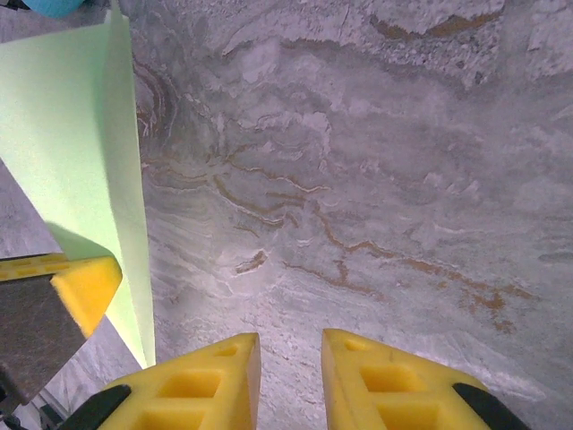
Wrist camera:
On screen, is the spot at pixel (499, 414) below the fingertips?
Yes.
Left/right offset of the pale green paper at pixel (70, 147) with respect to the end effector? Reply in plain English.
10.1 centimetres to the left.
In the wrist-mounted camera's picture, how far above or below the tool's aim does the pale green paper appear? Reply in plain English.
The pale green paper is 3.2 centimetres up.
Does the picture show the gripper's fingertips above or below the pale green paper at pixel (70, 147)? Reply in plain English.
The gripper's fingertips appear below the pale green paper at pixel (70, 147) in the picture.
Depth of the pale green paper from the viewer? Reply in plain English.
Looks like 16.0 centimetres.
